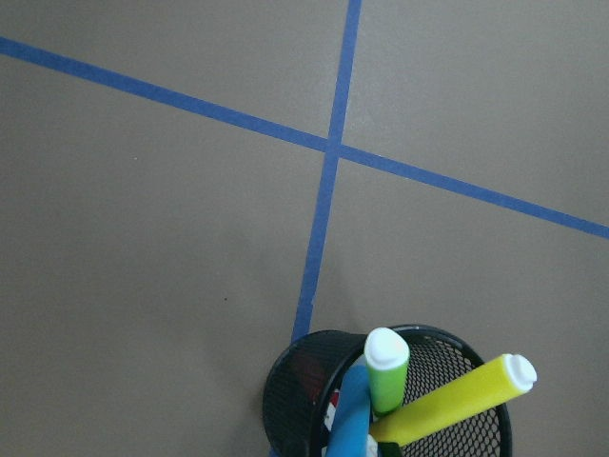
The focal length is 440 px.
| the point at (43, 362) camera distance | 224 mm |
| which nearer the point at (437, 145) vs the point at (85, 263) | the point at (85, 263) |
| farther from viewpoint the point at (548, 187) vs the point at (182, 178) | the point at (548, 187) |
| the point at (476, 362) camera range | 192 mm |
| the point at (24, 153) depth | 240 mm |
| direct distance the point at (43, 362)–the point at (437, 145) | 285 mm |
